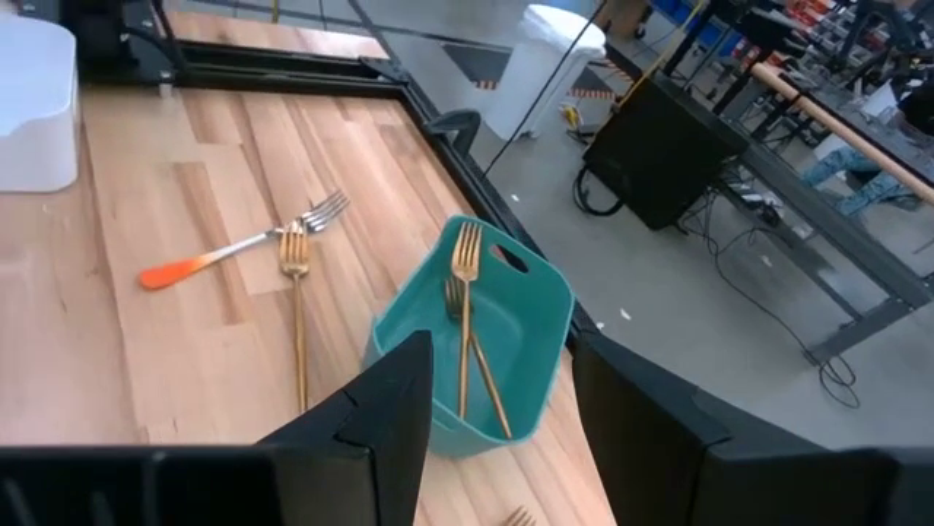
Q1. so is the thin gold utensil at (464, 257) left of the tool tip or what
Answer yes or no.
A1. yes

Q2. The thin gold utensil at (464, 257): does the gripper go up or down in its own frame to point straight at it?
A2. Go down.

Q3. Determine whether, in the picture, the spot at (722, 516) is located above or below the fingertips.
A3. In the picture, the spot at (722, 516) is below the fingertips.

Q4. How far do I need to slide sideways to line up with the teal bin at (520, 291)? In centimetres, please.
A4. Best guess: 4.7 cm to the right.

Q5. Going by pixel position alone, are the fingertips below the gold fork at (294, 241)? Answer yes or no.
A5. Yes.

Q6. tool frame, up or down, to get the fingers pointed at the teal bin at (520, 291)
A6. Shift down.

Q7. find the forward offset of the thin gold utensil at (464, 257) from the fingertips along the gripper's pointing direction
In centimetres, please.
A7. That'd be 34.7 cm.

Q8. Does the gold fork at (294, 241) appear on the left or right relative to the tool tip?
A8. The gold fork at (294, 241)? left.

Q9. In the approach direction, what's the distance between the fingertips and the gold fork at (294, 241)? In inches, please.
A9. Estimated 13.7 in.

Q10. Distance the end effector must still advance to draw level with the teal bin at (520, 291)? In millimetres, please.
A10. That'd be 356 mm.

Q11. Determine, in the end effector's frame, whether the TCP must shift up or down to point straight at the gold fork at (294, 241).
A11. Move the gripper down.

